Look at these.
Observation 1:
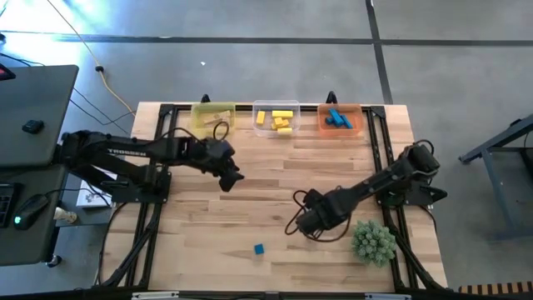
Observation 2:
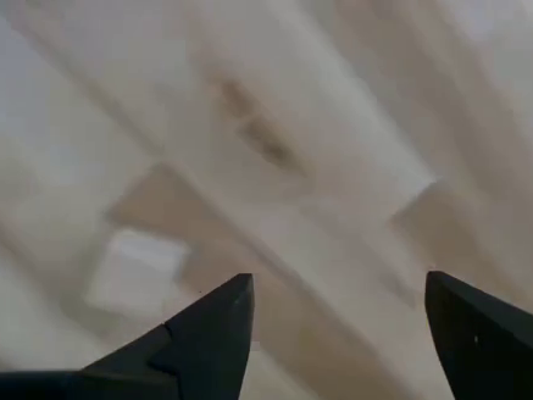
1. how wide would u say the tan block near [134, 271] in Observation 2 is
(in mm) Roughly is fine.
39 mm.
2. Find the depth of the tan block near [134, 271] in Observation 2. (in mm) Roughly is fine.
192 mm.
